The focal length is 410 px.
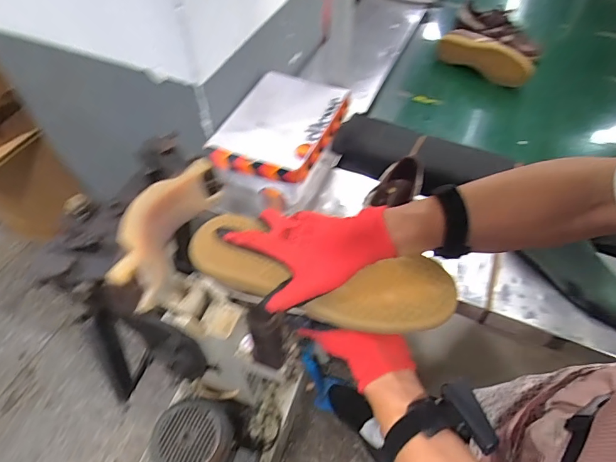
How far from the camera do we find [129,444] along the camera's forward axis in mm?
1287

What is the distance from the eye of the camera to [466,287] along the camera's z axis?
0.798 meters

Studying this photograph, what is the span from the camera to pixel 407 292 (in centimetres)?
42.8

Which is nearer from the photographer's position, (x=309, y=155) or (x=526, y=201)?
(x=526, y=201)

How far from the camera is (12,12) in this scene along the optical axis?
32.53 inches

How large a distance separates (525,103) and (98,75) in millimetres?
1161

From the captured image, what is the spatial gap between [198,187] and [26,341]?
137.6cm

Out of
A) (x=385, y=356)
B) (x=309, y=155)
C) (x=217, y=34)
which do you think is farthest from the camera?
(x=217, y=34)

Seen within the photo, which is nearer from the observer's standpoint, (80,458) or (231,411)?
(231,411)

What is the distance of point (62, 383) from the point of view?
4.787 ft

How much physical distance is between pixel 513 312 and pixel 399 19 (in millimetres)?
1076

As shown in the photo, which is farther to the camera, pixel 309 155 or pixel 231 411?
pixel 231 411

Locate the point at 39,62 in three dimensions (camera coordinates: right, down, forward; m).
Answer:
(-0.597, -0.375, 0.903)

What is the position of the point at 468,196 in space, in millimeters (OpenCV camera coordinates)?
(153, -33, 386)

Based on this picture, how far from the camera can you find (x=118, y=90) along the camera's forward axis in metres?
0.879

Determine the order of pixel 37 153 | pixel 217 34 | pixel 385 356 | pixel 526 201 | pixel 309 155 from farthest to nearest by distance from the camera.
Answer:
pixel 37 153, pixel 217 34, pixel 309 155, pixel 385 356, pixel 526 201

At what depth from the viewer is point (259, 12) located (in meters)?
1.032

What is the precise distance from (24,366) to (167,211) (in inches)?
53.01

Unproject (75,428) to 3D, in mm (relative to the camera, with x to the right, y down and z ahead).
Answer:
(-760, 645, 1323)

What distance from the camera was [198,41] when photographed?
3.699 feet

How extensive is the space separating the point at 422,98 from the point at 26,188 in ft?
4.493

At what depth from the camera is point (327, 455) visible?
126.7 centimetres

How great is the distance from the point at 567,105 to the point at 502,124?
22.9 cm
